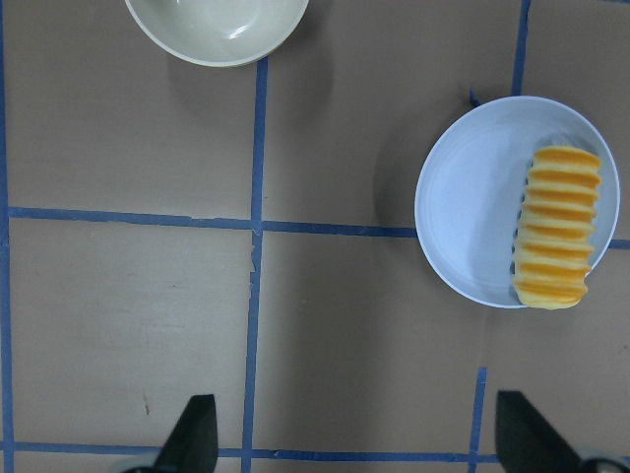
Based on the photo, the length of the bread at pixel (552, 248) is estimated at 14.9 centimetres.
